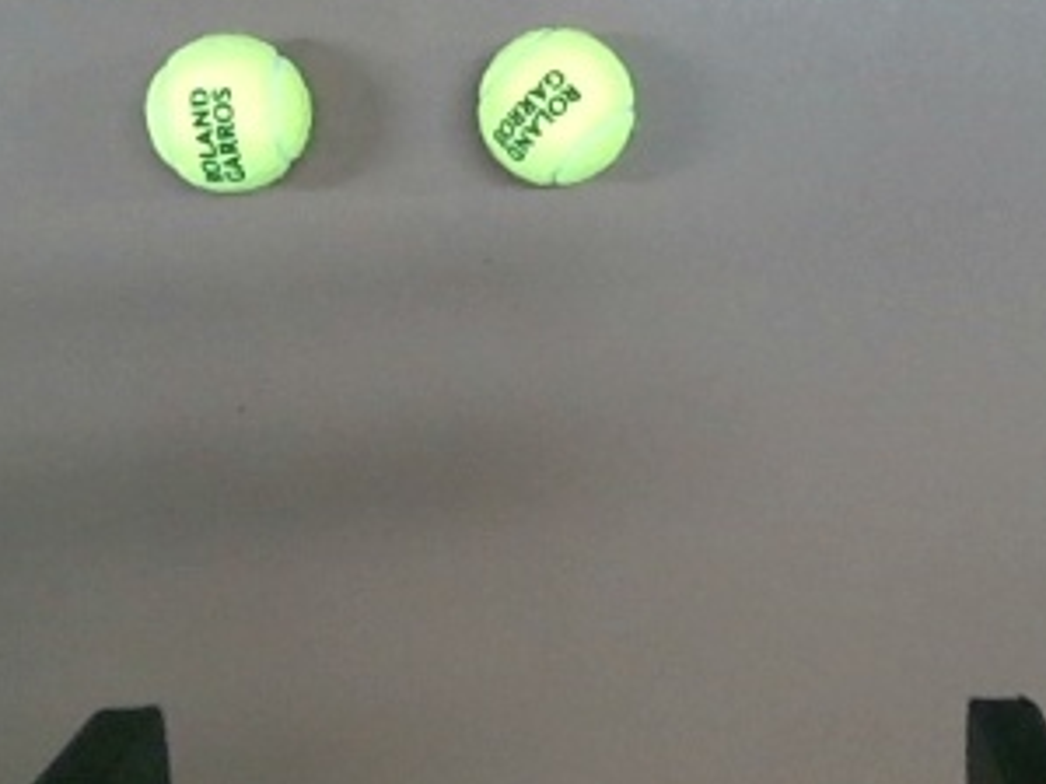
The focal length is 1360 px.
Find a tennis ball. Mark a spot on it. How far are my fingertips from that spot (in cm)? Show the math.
Where the fingertips would meet: pixel (570, 726), depth ~ 16.4 cm
Tennis ball: pixel (554, 89), depth ~ 56.6 cm
Forward = object depth - fingertip depth = 56.6 - 16.4 = 40.2 cm
Right of the fingertips ~ -3.3 cm
Down from the fingertips ~ -12.0 cm
Straight-line distance = sqrt(forward**2 + right**2 + down**2) = sqrt(40.2**2 + (-3.3)**2 + (-12.0)**2) = 42.1 cm
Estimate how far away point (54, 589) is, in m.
0.660
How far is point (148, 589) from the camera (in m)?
0.661
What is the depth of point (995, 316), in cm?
64.6
